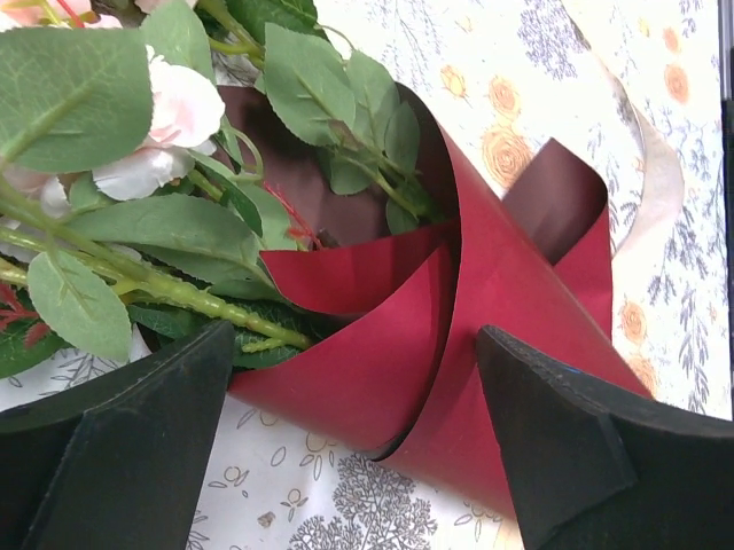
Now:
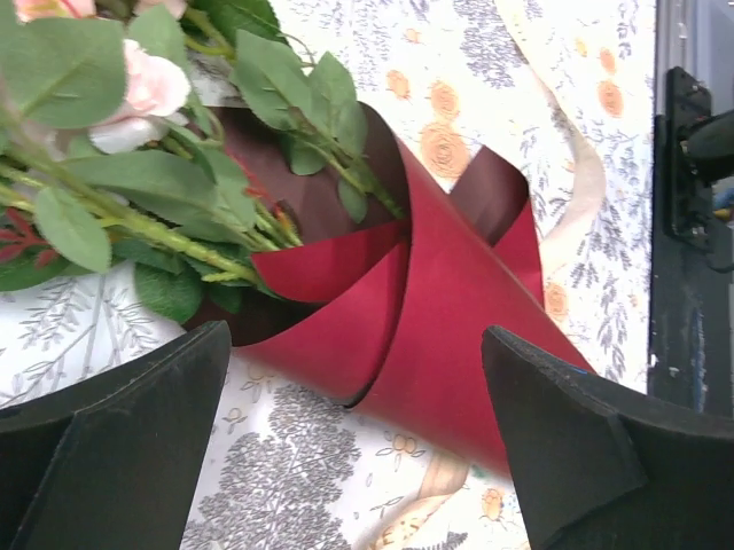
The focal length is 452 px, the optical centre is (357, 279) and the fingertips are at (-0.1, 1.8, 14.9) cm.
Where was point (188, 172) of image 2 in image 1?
[220, 219]
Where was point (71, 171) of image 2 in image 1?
[74, 227]
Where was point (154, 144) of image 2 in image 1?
[176, 183]
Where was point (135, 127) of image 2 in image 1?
[154, 164]
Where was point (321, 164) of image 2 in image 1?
[366, 183]
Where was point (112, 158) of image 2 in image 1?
[125, 207]
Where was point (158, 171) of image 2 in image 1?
[183, 220]
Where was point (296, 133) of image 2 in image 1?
[337, 148]
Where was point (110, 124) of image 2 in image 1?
[121, 161]
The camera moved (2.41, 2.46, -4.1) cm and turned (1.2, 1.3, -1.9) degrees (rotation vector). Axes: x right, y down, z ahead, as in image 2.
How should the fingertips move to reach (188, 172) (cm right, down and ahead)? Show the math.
In image 1: (220, 219)
Lens distortion: small
With the camera's turn undone = (220, 219) rotated by (-1.2, -1.3, 1.9) degrees = (211, 224)
Parallax in y = 224 - 172 = 52 px
Pixels from centre = 224 - 279 = -55 px
Depth = (focal length * move down - pixels from centre * move ahead) / parallax = (452 * 2.46 - (-55) * (-4.1)) / 52 = (1111.92 - 225.5) / 52 = 886.42 / 52 = 17.0 cm
Right of the camera = (x - centre x) * depth / focal length = (188 - 357) * 17.0 / 452 = -6.4 cm
Down from the camera = (y - centre y) * depth / focal length = (172 - 279) * 17.0 / 452 = -4.0 cm
Offset = (right, down, depth) - fingertips = (-6.4, -4.0, 17.0) - (-0.1, 1.8, 14.9) = (-6.3, -5.8, 2.1) cm
If I closed now, would that point be between the fingertips? no
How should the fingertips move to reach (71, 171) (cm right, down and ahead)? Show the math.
In image 1: (74, 227)
Lens distortion: small
With the camera's turn undone = (74, 227) rotated by (-1.2, -1.3, 1.9) degrees = (62, 226)
Parallax in y = 226 - 171 = 55 px
Pixels from centre = 226 - 279 = -53 px
Depth = (focal length * move down - pixels from centre * move ahead) / parallax = (452 * 2.46 - (-53) * (-4.1)) / 55 = (1111.92 - 217.3) / 55 = 894.62 / 55 = 16.3 cm
Right of the camera ~ -10.5 cm
Down from the camera ~ -3.9 cm
Offset = (right, down, depth) - fingertips = (-10.5, -3.9, 16.3) - (-0.1, 1.8, 14.9) = (-10.4, -5.7, 1.4) cm
If I closed now, would that point be between the fingertips? no
